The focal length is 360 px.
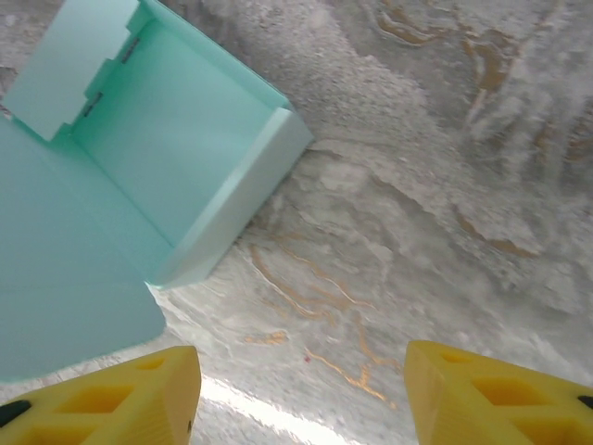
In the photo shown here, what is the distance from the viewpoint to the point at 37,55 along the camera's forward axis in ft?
0.680

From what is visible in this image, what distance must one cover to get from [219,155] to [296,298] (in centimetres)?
9.4

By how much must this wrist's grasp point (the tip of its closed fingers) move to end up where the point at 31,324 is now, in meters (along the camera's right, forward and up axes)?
(-0.078, 0.010, 0.006)

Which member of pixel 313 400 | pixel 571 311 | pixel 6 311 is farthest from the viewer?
pixel 313 400

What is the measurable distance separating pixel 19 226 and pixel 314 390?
14.6cm

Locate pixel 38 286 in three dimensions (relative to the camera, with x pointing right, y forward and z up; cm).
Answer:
(-8.5, 11.7, -2.1)

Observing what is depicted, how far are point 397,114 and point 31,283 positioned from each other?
16.8cm

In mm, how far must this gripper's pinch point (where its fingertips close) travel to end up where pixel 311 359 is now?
92

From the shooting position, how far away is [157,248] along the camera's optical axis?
0.661 ft

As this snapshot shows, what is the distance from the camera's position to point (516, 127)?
0.163 metres

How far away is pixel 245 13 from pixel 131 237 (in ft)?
0.487

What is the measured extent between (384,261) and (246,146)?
0.326 ft

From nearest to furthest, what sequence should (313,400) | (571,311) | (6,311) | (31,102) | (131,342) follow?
(6,311), (131,342), (571,311), (313,400), (31,102)

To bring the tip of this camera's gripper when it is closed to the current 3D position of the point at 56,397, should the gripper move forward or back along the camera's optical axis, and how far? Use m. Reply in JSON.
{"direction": "back", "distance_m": 0.027}

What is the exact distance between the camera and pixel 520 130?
0.162 metres

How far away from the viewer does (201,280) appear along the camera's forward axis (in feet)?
0.661

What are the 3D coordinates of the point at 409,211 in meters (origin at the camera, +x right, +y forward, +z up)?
(0.053, 0.173, 0.005)

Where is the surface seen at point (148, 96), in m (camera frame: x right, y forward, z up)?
(-0.095, 0.230, 0.080)

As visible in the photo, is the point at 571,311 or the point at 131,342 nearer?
the point at 131,342

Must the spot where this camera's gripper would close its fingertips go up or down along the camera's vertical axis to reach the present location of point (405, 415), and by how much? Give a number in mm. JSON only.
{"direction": "down", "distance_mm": 52}

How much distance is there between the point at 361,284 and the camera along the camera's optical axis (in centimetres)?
17.7

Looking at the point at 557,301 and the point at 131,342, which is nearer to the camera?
the point at 131,342

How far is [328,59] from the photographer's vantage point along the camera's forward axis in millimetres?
196

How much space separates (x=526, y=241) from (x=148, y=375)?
6.12 inches

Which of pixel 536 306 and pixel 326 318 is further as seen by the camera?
pixel 326 318

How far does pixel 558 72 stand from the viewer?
0.160 meters

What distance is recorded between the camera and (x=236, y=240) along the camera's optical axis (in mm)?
201
